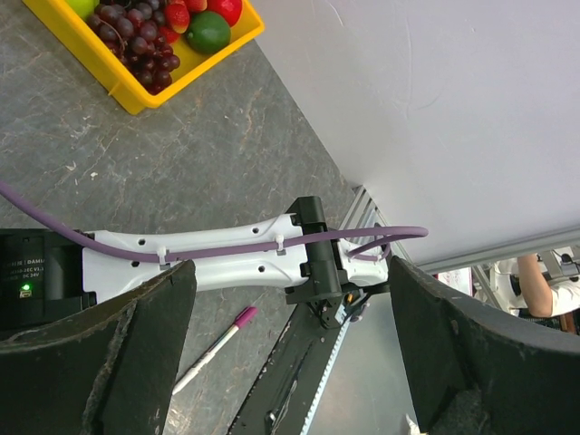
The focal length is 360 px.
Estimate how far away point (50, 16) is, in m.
0.421
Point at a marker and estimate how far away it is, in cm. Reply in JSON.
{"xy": [248, 313], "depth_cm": 52.7}
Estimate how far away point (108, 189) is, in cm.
43.6
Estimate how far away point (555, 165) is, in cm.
72.9
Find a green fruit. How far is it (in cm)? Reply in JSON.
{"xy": [208, 35], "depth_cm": 58.5}
